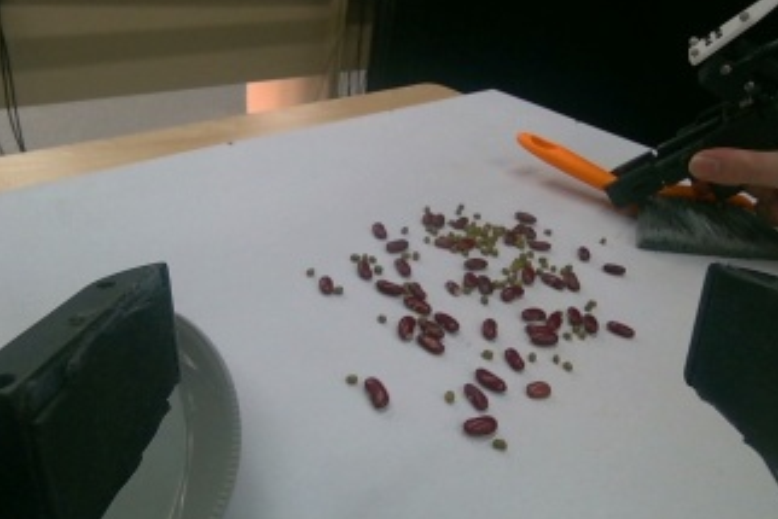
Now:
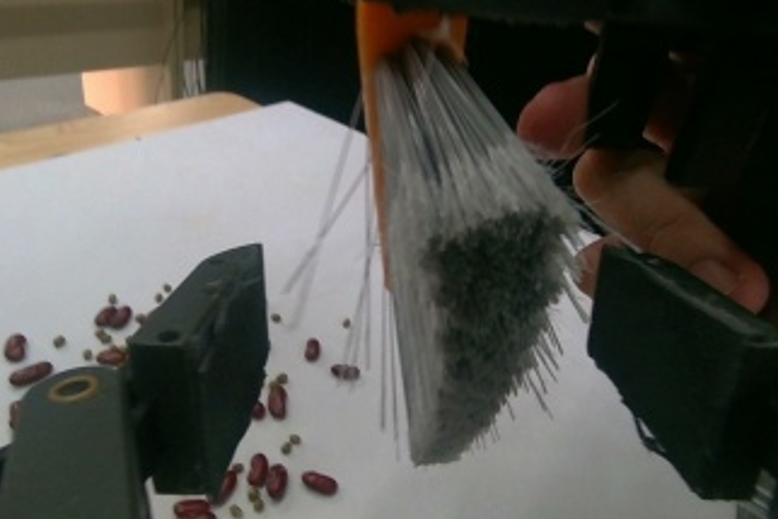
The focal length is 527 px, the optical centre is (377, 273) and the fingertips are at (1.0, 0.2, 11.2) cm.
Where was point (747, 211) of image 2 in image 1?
out of view
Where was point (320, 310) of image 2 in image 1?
[580, 230]
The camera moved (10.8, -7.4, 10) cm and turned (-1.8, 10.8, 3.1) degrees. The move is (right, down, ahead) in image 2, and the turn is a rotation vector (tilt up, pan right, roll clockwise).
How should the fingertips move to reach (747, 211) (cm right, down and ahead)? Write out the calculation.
In image 1: out of view, so can't triangulate
Depth ≈ 12.4 cm
Right of the camera = (x − centre x) × depth ÷ focal length = (747 − 377) × 12.4 ÷ 527 = 8.7 cm
Down from the camera = (y − centre y) × depth ÷ focal length = (211 − 273) × 12.4 ÷ 527 = -1.5 cm
From the fingertips = (right, down, depth) − fingertips = (8.7, -1.5, 12.4) − (1.0, 0.2, 11.2) = (7.7, -1.7, 1.2) cm
If I closed now, would that point be between the fingertips? no
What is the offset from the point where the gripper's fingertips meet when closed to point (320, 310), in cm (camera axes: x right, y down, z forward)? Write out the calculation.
In image 1: (580, 230)
Lens distortion: small
With the camera's turn undone = (580, 230) rotated by (1.8, -10.8, -3.1) degrees = (470, 208)
Shift in x = 470 − 320 = 150 px
Pixels from centre = 470 − 377 = 93 px
Depth = (focal length × move right − pixels from centre × move ahead) ÷ shift = (527 × 10.8 − 93 × 10) ÷ 150 = (5691.6 − 930) ÷ 150 = 4761.6 ÷ 150 = 31.7 cm
Right of the camera = (x − centre x) × depth ÷ focal length = (320 − 377) × 31.7 ÷ 527 = -3.4 cm
Down from the camera = (y − centre y) × depth ÷ focal length = (310 − 273) × 31.7 ÷ 527 = 2.2 cm
From the fingertips = (right, down, depth) − fingertips = (-3.4, 2.2, 31.7) − (1.0, 0.2, 11.2) = (-4.4, 2.0, 20.5) cm
If I closed now, would that point be between the fingertips? no
